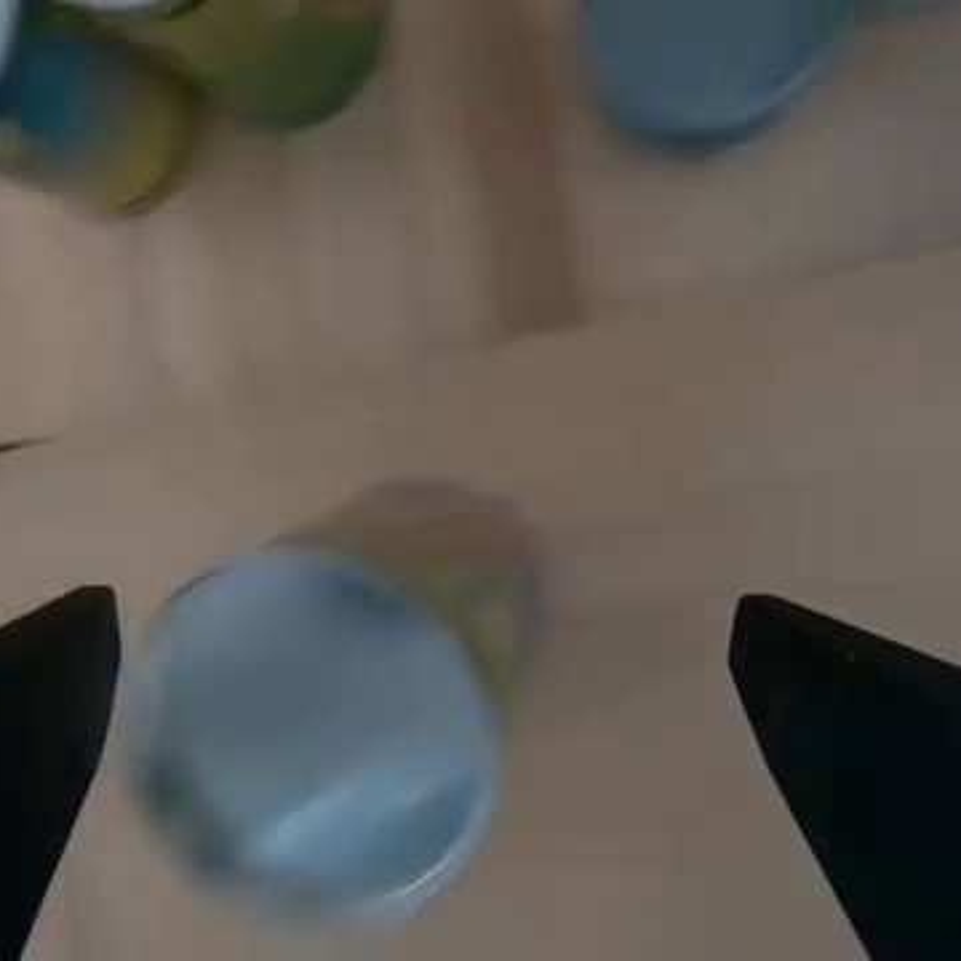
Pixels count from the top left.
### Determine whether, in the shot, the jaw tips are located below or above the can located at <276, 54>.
The jaw tips appear below the can located at <276, 54> in the shot.

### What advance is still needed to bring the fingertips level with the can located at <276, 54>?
In the gripper's forward direction, the gap from the tips to the can located at <276, 54> measures 16.3cm.

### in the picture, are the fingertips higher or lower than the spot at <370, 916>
The fingertips are higher in the picture.

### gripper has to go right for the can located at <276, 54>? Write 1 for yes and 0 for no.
0

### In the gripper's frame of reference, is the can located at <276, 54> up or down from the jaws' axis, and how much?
For the arm to point straight at the can located at <276, 54>, its up/down shift in the tool frame is 8.7cm up.

